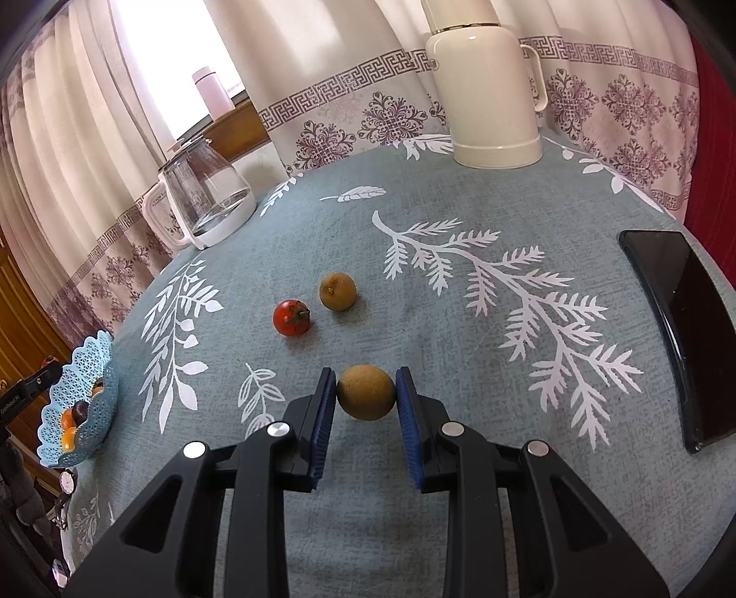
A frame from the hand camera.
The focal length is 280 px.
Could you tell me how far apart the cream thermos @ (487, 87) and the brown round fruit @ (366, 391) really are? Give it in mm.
Close to 321 mm.
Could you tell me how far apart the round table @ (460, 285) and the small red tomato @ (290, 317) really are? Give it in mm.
Close to 115 mm.
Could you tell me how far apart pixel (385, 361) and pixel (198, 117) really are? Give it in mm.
Close to 935 mm.
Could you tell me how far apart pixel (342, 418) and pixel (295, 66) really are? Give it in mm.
Close to 610 mm.
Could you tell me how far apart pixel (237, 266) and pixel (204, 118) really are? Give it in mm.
Close to 683 mm.
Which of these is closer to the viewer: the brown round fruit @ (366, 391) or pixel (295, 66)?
That's the brown round fruit @ (366, 391).
